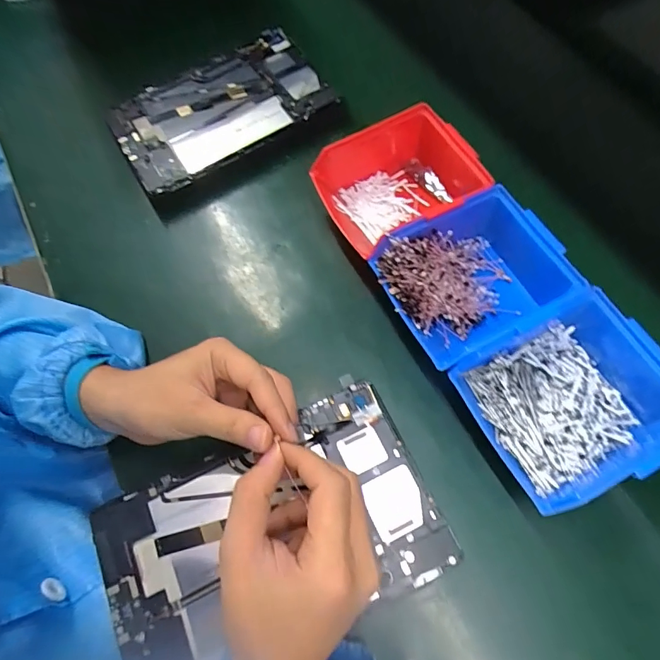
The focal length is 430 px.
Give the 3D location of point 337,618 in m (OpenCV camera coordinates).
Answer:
(0.004, 0.148, 0.221)

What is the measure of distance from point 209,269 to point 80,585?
0.30m

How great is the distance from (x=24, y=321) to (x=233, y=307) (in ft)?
0.58

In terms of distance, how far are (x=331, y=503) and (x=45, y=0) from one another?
3.081 feet

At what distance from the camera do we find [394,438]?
0.35m

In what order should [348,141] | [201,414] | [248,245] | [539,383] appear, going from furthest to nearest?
[248,245] > [348,141] > [539,383] > [201,414]

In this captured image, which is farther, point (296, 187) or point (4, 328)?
point (296, 187)

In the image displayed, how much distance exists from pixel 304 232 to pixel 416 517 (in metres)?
0.29

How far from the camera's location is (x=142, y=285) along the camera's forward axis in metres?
0.47

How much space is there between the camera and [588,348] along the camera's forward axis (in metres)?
0.38

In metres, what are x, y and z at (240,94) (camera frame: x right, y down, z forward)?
(-0.107, -0.281, 0.517)

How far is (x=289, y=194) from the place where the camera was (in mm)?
470

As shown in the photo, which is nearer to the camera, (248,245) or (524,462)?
(524,462)

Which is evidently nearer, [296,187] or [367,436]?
[367,436]

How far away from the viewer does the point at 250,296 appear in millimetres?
432

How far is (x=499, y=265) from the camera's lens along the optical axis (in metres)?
0.42

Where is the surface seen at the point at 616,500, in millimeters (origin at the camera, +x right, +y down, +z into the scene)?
(218, 130, 330)

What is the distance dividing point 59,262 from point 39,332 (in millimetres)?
133

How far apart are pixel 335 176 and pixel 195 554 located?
365mm

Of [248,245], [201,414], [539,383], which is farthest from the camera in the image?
[248,245]

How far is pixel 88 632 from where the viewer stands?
0.34 metres

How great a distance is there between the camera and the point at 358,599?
22.4 centimetres

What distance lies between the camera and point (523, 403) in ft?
1.16
